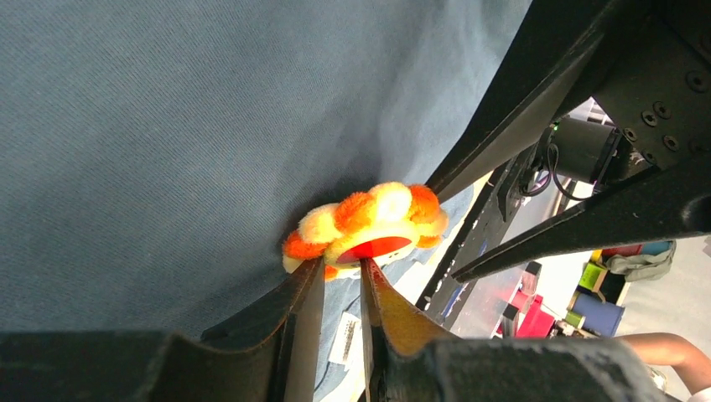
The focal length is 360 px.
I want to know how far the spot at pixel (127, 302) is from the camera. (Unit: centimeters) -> 9.4 centimetres
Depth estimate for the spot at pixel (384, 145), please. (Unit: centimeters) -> 16.2 centimetres
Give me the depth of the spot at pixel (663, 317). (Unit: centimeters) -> 231.2 centimetres
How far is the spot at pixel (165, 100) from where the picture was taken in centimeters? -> 8.2 centimetres
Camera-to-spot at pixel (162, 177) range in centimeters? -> 8.8 centimetres
